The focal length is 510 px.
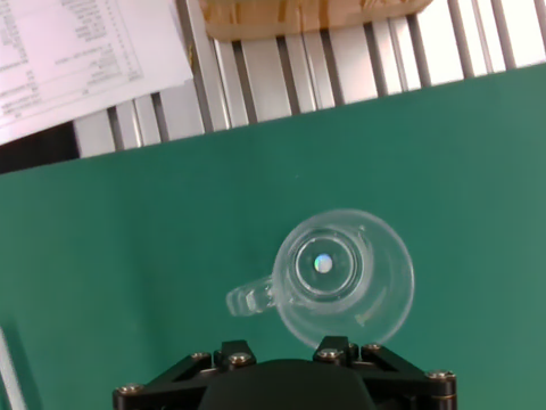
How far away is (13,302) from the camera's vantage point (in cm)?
45.0

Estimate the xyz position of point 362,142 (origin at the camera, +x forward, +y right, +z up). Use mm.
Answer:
(458, 80, 55)

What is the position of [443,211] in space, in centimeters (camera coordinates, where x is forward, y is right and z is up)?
(45.6, 15.2, -0.6)

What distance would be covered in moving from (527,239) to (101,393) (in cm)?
39.8

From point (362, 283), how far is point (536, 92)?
0.764 feet

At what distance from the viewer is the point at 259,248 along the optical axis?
1.489 ft

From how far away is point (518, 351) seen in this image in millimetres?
452

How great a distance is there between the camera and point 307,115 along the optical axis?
1.503ft

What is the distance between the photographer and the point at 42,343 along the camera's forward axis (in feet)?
1.47

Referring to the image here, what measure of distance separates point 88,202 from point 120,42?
0.467ft

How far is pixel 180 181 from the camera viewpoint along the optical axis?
455mm

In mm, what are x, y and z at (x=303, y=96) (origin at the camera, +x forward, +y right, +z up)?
(462, 27, 98)

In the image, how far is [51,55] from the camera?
0.46 m

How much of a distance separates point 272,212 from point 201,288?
0.09 m

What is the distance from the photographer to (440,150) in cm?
45.8

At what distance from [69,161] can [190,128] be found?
107 mm

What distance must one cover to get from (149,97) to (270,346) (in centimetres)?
24.4

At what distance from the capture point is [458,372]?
0.45 metres
